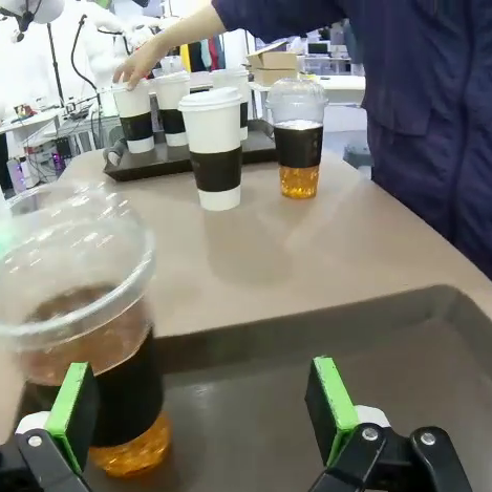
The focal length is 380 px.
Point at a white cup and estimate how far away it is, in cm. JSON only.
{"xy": [212, 110], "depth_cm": 46.5}
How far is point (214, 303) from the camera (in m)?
0.37
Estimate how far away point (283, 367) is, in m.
0.29
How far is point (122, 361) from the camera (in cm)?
16.2
